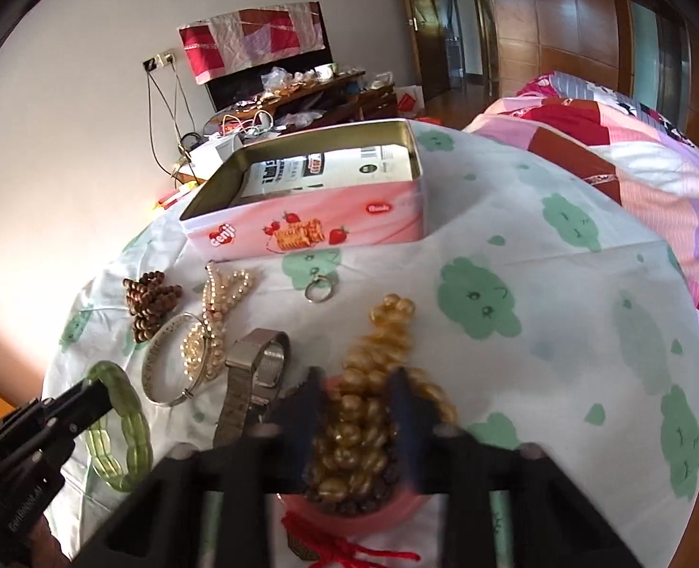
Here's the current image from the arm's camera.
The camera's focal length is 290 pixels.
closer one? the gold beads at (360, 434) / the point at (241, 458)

That's the point at (241, 458).

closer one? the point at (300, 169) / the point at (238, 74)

That's the point at (300, 169).

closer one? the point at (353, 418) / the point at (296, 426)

That's the point at (296, 426).

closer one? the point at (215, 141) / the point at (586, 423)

That's the point at (586, 423).

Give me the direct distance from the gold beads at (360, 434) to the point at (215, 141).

Estimated: 49.2 inches.

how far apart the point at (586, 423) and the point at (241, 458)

roughly 5.6 inches

